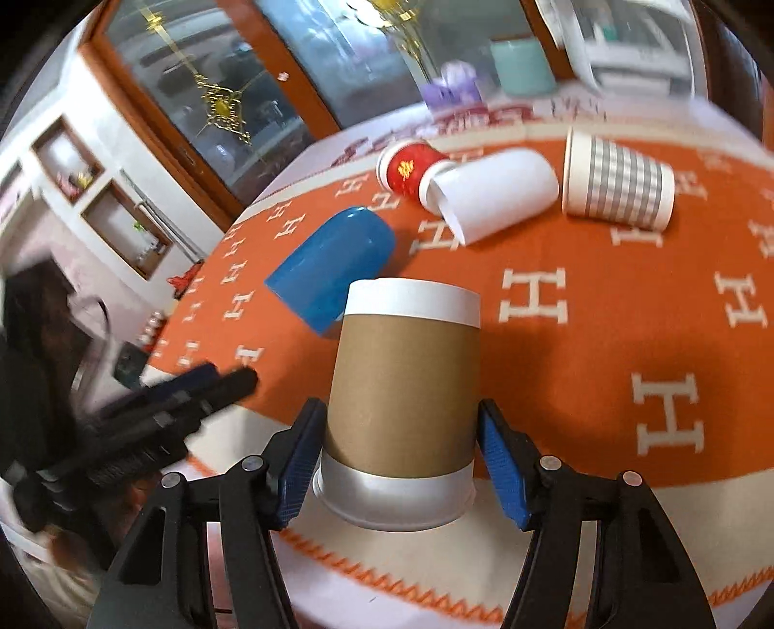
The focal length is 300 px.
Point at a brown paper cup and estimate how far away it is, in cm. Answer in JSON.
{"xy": [396, 468], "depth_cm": 8.7}
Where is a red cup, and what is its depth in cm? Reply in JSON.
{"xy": [407, 167], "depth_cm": 24.6}
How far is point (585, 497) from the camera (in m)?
0.062
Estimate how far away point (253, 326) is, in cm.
30.9
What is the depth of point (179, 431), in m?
0.093
